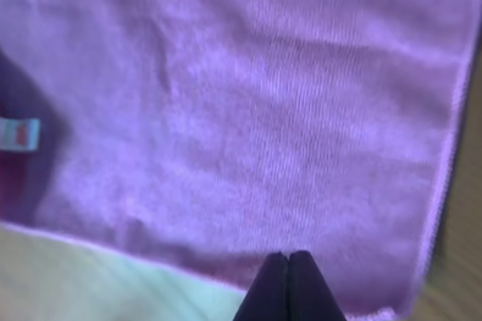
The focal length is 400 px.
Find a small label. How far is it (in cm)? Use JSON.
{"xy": [18, 133], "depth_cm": 25.4}
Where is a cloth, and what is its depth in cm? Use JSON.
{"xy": [238, 78], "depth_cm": 21.2}
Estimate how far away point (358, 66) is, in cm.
19.5
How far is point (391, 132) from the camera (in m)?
0.194
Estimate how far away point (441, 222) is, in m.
0.194
